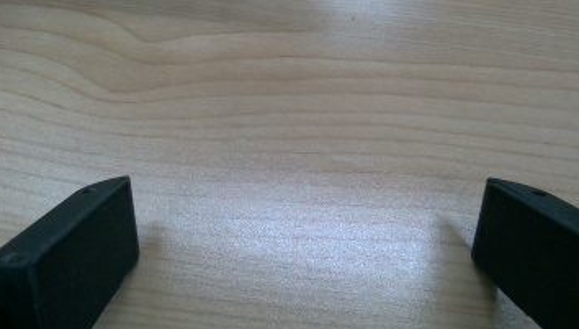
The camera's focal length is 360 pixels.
Range to the point at (345, 77)?
(A) 2.3 inches
(B) 5.1 inches
(B)
please estimate depth for the point at (156, 215)
(A) 4.0 inches
(B) 6.0 inches
(A)
Would you say the point at (90, 220) or the point at (370, 115) is farther from the camera?
(A) the point at (90, 220)
(B) the point at (370, 115)
(B)
